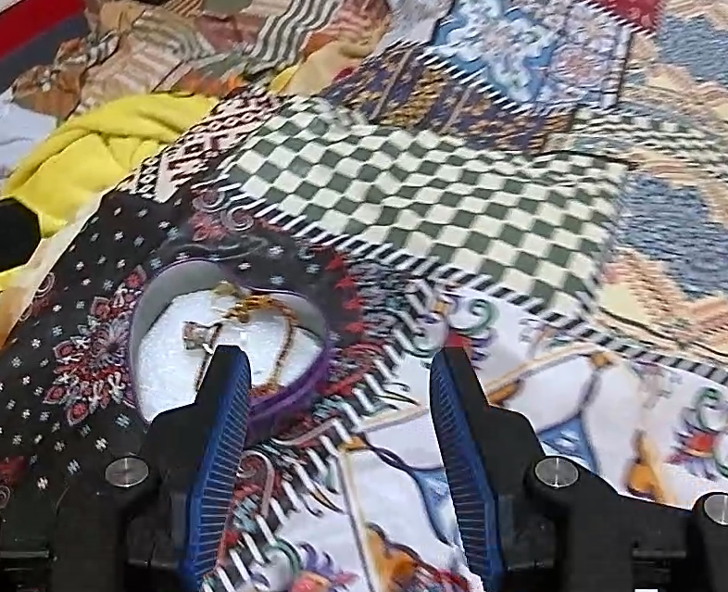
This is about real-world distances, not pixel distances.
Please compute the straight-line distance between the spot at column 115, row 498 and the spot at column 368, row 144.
~340 mm
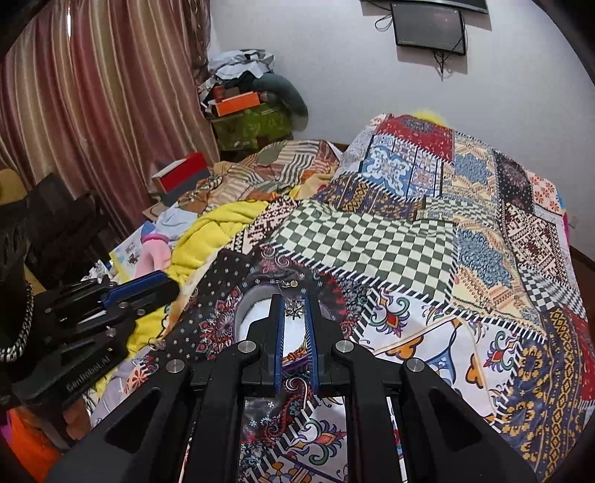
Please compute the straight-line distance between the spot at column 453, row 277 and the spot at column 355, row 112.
~1454 mm
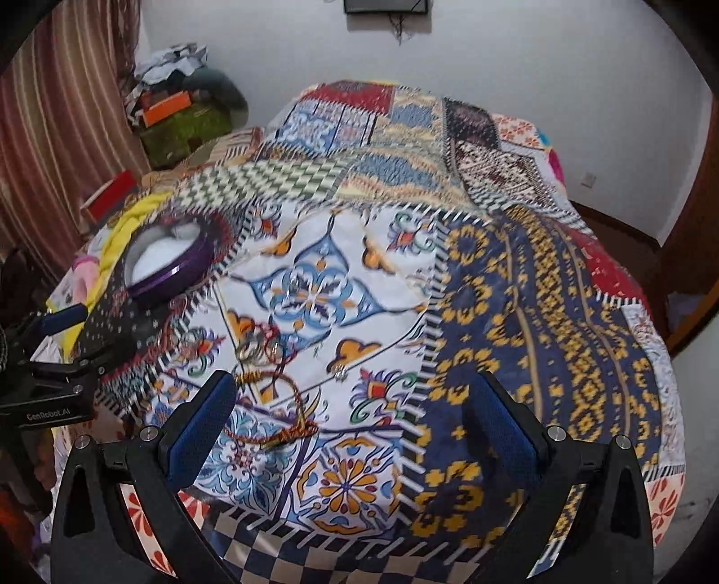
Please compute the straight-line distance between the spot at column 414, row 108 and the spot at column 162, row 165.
~1599 mm
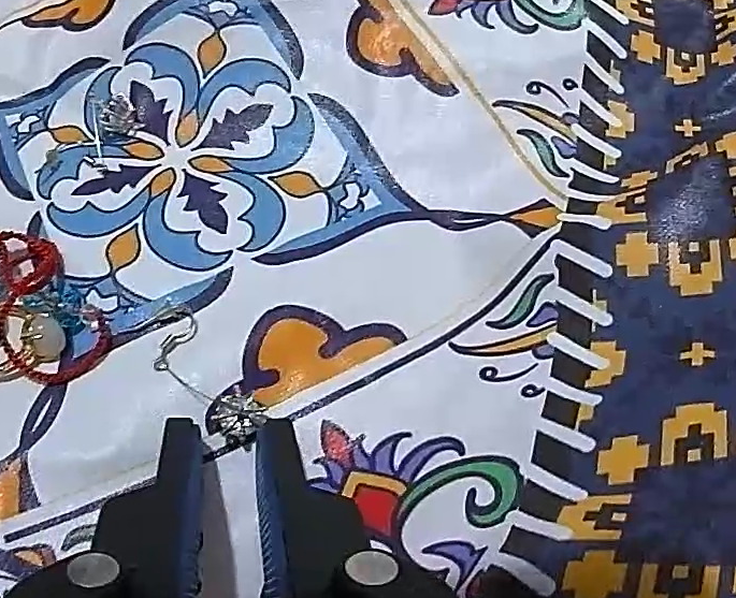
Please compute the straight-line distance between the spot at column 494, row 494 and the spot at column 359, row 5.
~125 mm
